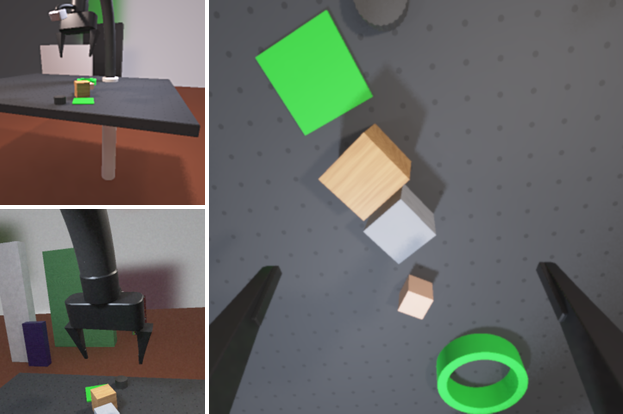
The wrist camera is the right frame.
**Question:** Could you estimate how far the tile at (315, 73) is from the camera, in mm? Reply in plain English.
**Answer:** Measured from the camera, the tile at (315, 73) is 211 millimetres away.

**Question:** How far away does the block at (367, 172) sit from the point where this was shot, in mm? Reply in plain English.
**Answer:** The distance from the camera to the block at (367, 172) is 191 millimetres.

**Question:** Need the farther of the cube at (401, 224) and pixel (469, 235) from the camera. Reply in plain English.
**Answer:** Of the cube at (401, 224) and pixel (469, 235), the more remote from the camera is pixel (469, 235).

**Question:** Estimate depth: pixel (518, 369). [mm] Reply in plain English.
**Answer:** Pixel (518, 369) lies at roughly 298 millimetres from the camera.

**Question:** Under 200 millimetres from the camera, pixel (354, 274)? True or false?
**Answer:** false

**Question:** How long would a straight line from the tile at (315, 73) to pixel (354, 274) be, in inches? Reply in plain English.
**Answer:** The distance from the tile at (315, 73) to pixel (354, 274) is 7.1 inches.

